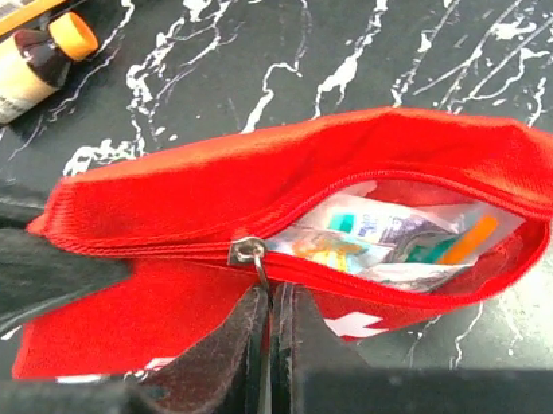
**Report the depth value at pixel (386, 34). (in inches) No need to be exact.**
approximately 13 inches

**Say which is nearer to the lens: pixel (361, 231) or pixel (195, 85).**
pixel (361, 231)

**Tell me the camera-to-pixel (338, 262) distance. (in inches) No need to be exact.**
approximately 6 inches

